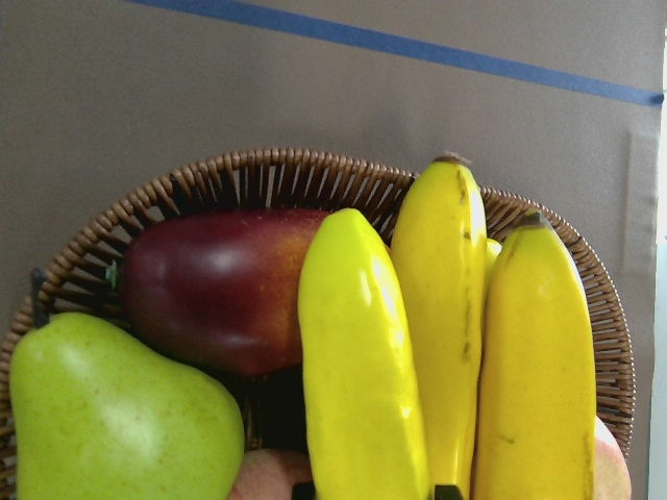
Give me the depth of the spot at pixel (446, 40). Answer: 10.7 in.
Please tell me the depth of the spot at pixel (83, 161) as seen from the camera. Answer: 8.1 in.
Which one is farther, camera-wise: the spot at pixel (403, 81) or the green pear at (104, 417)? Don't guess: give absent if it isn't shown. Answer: The spot at pixel (403, 81).
